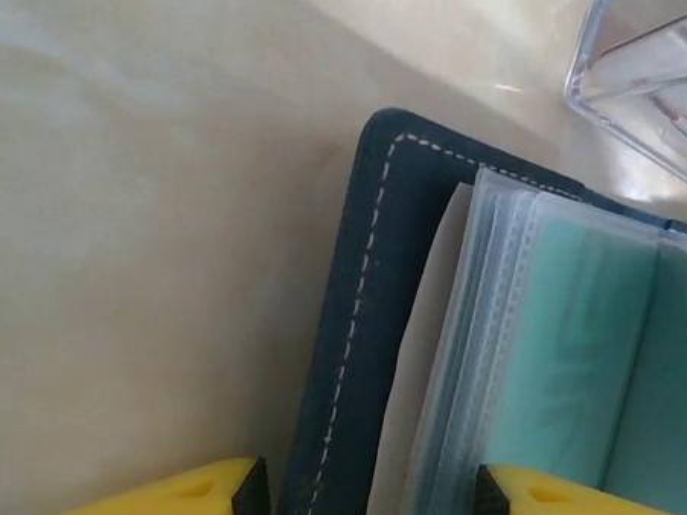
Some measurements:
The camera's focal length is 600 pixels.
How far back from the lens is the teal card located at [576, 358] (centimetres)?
Roughly 11.1 centimetres from the viewpoint.
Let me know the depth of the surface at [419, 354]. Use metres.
Close to 0.090 metres.
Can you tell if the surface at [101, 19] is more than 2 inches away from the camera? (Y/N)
Y
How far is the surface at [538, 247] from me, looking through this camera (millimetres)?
Somewhere near 96 millimetres.
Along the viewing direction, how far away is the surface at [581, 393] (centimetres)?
Roughly 11.5 centimetres.
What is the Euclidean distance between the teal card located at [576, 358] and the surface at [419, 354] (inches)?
Roughly 1.5 inches.
